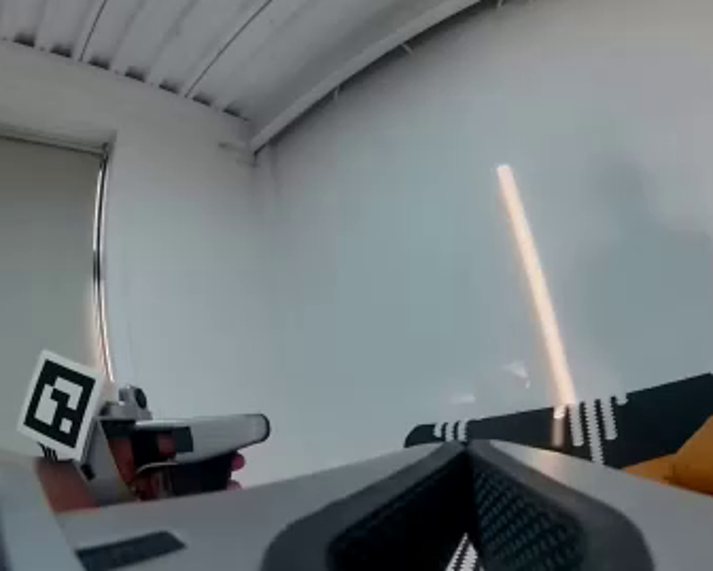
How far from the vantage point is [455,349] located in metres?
1.44

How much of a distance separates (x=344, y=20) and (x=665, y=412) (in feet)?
8.09

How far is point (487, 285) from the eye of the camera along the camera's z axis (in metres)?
1.33

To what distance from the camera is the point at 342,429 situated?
6.359ft

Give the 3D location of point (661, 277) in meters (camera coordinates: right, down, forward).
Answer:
(1.104, -0.030, 0.835)

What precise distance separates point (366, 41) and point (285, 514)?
2.11 m

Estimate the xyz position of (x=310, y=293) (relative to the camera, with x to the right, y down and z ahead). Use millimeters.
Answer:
(-284, 52, 2097)

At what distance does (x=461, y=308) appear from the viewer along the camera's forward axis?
141.5 cm

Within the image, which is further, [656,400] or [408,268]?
[408,268]

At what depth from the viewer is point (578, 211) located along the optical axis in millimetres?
1054

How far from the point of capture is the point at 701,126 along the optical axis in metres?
0.69

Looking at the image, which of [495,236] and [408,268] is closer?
[495,236]

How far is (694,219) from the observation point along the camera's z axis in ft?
2.41

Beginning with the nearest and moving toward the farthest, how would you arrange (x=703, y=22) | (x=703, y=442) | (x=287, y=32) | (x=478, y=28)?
1. (x=703, y=442)
2. (x=703, y=22)
3. (x=478, y=28)
4. (x=287, y=32)

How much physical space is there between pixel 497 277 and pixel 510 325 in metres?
0.22

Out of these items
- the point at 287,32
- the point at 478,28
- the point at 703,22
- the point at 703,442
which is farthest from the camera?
the point at 287,32

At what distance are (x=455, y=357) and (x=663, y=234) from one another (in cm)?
105.7

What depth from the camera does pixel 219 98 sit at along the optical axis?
2.13m

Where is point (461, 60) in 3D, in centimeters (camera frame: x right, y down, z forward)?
(46.5, -118.8, 142.1)

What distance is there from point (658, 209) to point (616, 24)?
931 mm

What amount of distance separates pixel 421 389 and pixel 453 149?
1205mm

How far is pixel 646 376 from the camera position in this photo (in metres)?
0.87

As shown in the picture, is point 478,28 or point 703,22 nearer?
point 703,22
